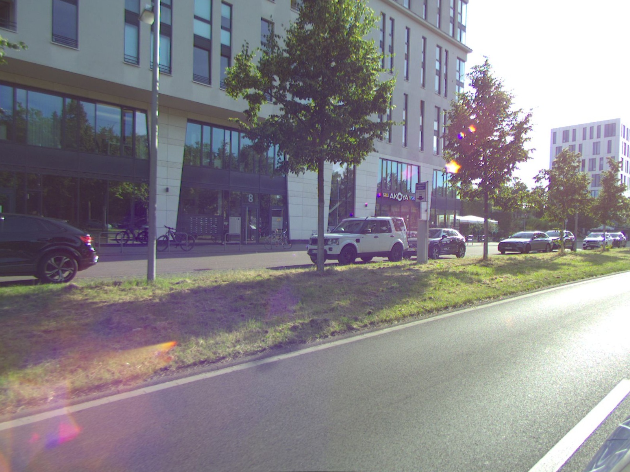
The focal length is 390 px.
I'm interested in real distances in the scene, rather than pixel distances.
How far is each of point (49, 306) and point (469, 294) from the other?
26.2 ft

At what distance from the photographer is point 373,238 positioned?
50.1 ft

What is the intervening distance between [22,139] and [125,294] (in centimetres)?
1422

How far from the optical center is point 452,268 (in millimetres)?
13436

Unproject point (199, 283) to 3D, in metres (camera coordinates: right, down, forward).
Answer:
(-2.56, 1.03, 8.75)

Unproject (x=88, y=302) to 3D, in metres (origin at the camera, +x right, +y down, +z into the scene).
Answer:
(-3.91, 1.11, 6.80)

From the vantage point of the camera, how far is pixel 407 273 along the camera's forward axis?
1176 cm

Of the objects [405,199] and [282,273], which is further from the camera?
[405,199]

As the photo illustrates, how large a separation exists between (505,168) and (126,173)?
17.9 metres

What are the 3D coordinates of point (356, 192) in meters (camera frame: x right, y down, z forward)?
(3.27, -3.26, 30.58)

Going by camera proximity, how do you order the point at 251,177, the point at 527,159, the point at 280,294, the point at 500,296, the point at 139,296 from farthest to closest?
the point at 251,177, the point at 527,159, the point at 500,296, the point at 280,294, the point at 139,296

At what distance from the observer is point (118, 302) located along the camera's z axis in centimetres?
689

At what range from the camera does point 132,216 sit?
65.7 feet

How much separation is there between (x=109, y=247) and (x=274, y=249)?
7.98m

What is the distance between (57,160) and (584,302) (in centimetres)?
2061

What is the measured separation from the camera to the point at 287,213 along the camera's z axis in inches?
1045

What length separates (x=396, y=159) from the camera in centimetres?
3377

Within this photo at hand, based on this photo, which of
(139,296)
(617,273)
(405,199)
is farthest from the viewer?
(405,199)

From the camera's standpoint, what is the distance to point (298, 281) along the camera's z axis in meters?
9.78

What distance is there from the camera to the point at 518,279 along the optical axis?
1115 cm

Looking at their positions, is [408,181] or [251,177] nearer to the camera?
[251,177]

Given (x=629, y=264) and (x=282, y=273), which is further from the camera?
(x=629, y=264)

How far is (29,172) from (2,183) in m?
1.07
